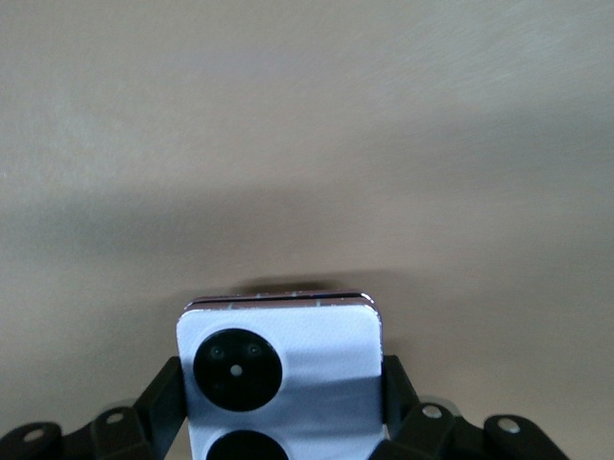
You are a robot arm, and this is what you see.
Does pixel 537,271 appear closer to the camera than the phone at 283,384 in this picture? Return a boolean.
False

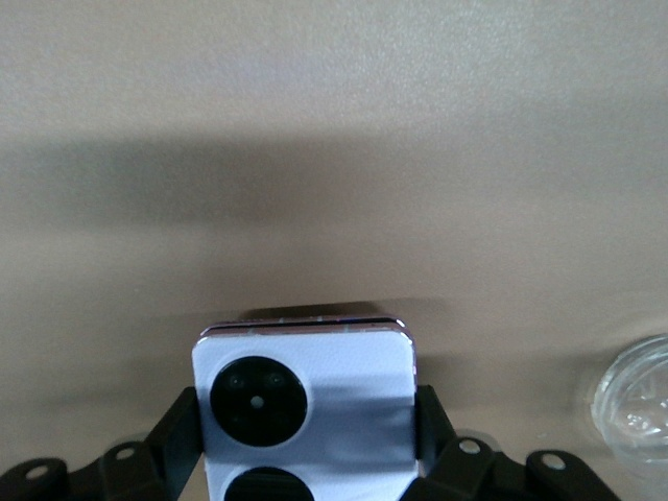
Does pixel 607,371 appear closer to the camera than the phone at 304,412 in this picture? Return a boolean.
False

